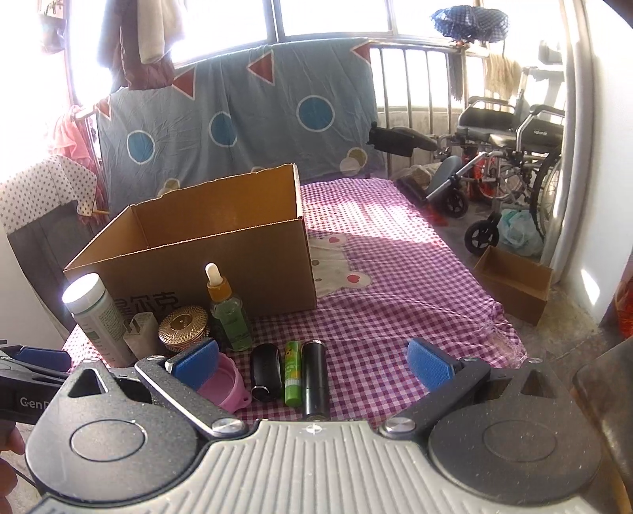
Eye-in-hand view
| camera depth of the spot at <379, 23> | 1.31 meters |
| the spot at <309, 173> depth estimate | 1.60 meters |
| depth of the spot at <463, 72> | 1.30 meters |
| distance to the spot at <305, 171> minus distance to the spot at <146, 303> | 1.29 meters |
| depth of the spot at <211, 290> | 0.24 meters |
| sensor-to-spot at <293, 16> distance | 1.28 meters |
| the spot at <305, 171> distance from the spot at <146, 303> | 1.43 meters |
